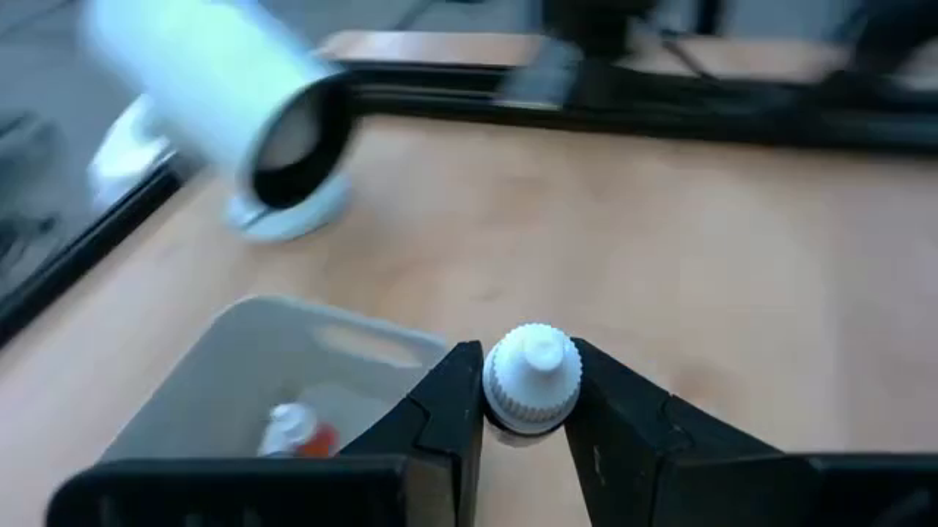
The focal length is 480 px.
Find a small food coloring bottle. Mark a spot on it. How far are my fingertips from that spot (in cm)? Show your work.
Where the fingertips would meet: at (516, 352), depth ≈ 11.0 cm
Small food coloring bottle: at (531, 378), depth ≈ 7.3 cm
Forward = object depth - fingertip depth = 7.3 - 11.0 = -3.7 cm
Right of the fingertips ≈ -0.1 cm
Down from the fingertips ≈ -0.2 cm
Total distance = √(forward² + right² + down²) = √((-3.7)² + (-0.1)² + (-0.2)²) = 3.7 cm
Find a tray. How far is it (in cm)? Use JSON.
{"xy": [249, 366], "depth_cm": 24.5}
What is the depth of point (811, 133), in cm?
33.1
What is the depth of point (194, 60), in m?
0.275
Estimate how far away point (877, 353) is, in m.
0.237
